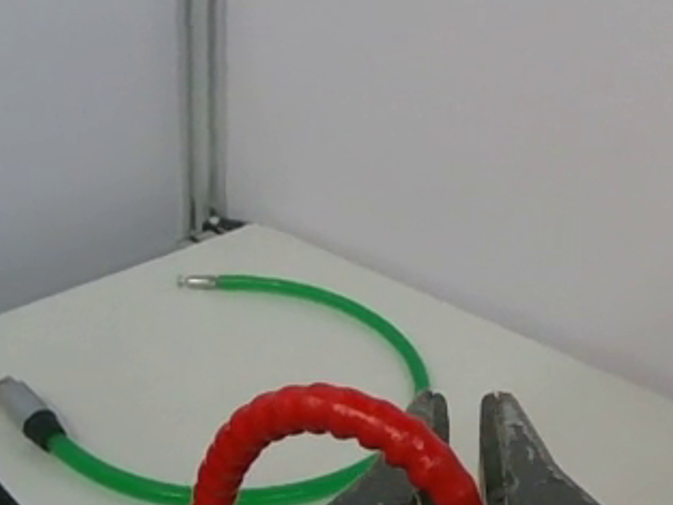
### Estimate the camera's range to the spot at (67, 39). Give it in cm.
81 cm.

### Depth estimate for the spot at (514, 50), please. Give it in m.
0.70 m.

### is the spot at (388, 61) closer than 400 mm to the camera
No.

